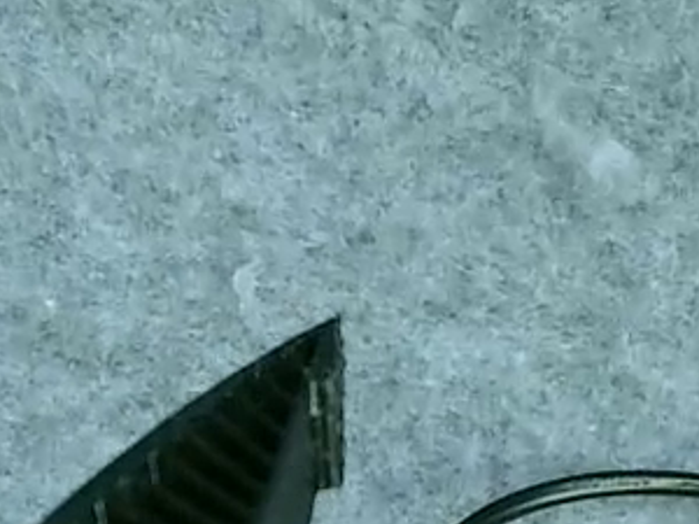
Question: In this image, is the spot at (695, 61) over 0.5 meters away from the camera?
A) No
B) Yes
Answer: A)

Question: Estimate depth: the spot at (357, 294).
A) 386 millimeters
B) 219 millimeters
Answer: B)

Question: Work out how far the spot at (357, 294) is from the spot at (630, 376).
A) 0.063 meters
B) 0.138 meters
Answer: A)

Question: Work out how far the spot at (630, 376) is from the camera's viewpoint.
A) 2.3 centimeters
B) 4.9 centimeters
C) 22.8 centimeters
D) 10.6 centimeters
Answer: C)

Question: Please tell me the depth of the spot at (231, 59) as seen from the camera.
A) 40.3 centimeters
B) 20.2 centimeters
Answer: B)

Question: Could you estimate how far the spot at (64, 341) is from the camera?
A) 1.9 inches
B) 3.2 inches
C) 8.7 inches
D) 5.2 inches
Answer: C)

